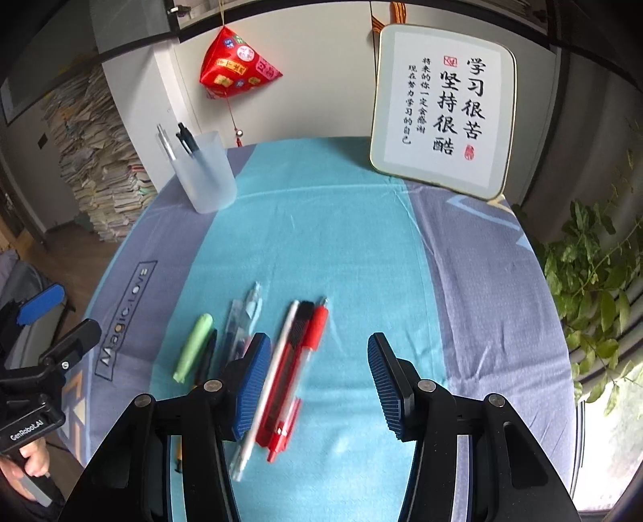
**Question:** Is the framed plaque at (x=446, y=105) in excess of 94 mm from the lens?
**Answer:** yes

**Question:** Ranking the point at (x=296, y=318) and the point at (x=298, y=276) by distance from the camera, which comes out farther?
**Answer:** Seen from the camera, of the point at (x=296, y=318) and the point at (x=298, y=276) the further one is the point at (x=298, y=276).

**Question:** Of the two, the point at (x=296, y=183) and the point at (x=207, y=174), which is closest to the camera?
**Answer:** Between the point at (x=207, y=174) and the point at (x=296, y=183), the nearer to the camera turns out to be the point at (x=207, y=174).

